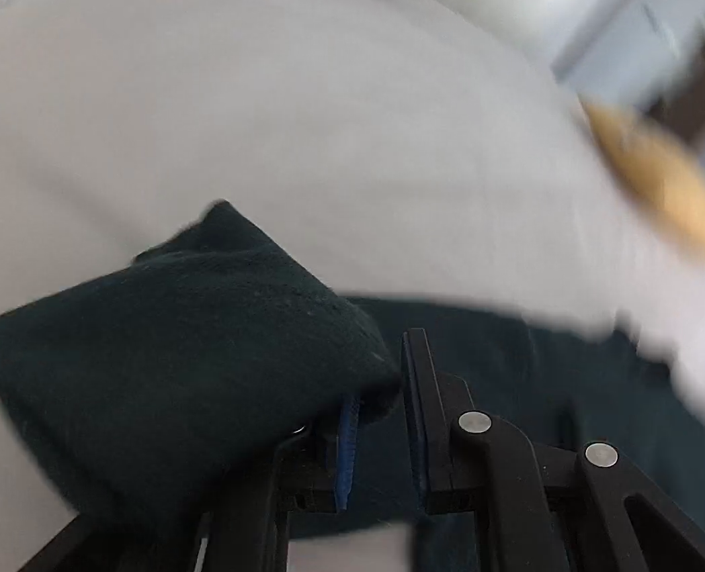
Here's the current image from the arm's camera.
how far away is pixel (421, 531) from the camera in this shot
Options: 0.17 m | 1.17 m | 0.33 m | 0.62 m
0.17 m
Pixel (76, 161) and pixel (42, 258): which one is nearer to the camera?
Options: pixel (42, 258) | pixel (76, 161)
pixel (42, 258)
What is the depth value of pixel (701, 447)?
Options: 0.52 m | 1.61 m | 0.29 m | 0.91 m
0.29 m
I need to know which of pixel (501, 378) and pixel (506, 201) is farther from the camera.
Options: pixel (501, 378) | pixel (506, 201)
pixel (506, 201)
